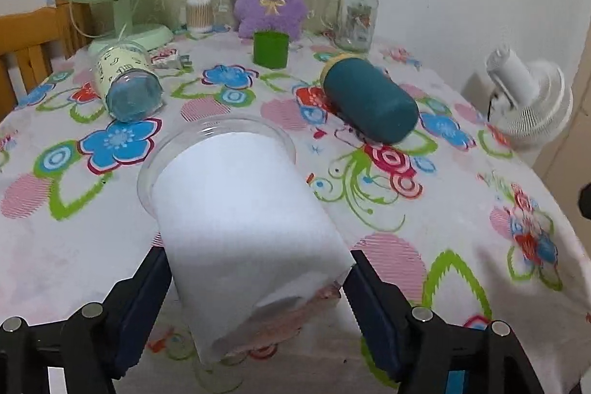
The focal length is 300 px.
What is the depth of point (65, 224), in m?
0.186
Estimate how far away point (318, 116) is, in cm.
30.6
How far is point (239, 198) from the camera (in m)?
0.098
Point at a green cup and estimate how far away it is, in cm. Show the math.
Pixel: (271, 46)
Edges: (253, 49), (288, 50)
Size in the image = √((288 − 253)² + (50 − 49)²) = 35 px
True size ≈ 4.8 cm
Depth = focal length × true size / size in the image = 300 × 4.8 / 35 = 41.1 cm
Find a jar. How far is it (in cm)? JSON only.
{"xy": [357, 8], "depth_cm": 45.0}
